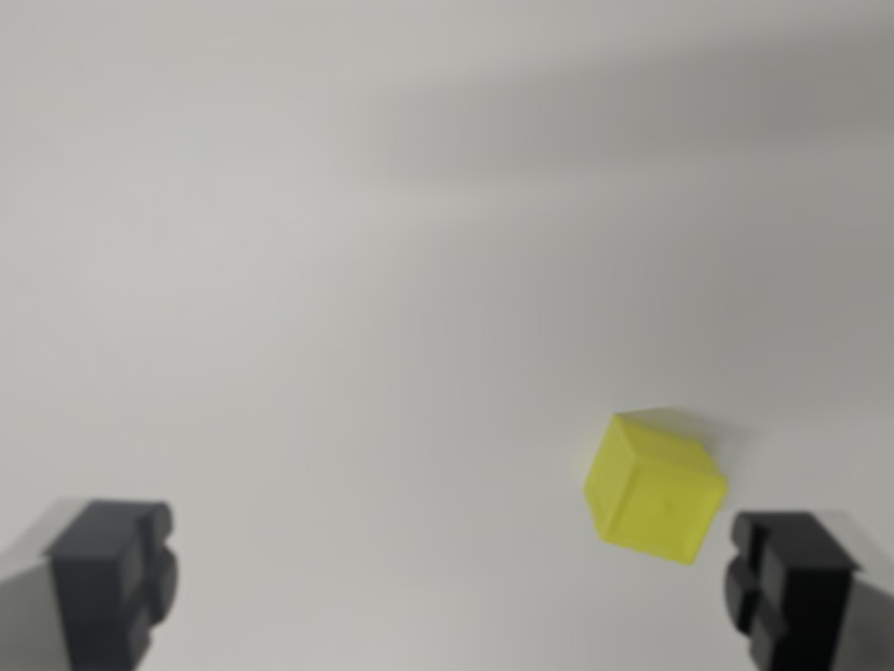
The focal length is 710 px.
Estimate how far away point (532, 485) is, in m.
0.435
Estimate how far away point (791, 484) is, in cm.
43.2
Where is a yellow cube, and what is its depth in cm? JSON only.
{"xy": [657, 489], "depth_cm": 37.6}
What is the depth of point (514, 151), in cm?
38.0
